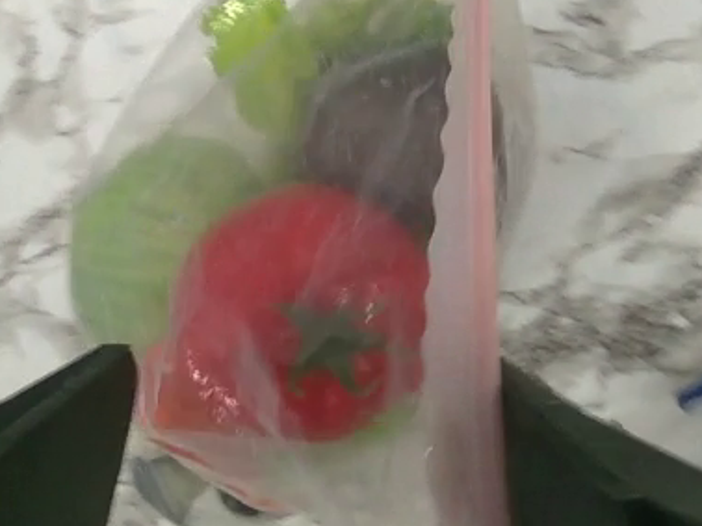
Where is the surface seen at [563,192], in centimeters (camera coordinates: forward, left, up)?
(34.7, -10.0, 3.3)

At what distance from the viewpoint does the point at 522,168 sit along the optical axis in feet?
1.15

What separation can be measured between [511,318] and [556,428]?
25.8 cm

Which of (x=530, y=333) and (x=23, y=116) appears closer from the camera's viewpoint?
(x=530, y=333)

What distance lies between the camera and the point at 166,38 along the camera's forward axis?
424 millimetres

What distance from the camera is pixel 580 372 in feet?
1.13

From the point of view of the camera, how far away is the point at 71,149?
0.45 meters

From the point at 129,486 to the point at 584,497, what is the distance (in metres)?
0.40

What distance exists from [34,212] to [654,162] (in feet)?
1.19

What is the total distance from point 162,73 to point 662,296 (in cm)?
29.6

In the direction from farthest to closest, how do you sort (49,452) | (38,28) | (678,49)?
(38,28) → (678,49) → (49,452)

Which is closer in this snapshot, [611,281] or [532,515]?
[532,515]

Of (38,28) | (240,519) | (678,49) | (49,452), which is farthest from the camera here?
(38,28)

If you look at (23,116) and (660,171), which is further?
(23,116)

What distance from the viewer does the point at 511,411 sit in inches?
4.86

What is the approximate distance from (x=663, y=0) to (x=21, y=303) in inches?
15.95

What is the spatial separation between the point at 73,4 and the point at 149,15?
2.32 inches

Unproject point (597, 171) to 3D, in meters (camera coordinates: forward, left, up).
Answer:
(0.342, -0.114, 0.042)

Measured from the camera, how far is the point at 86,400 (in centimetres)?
12.2

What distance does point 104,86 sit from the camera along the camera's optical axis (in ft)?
1.44

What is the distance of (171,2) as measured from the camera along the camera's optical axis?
0.42 metres

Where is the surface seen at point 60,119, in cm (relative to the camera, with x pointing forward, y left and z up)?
(45.2, 18.2, 9.0)

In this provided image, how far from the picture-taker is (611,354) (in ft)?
1.11
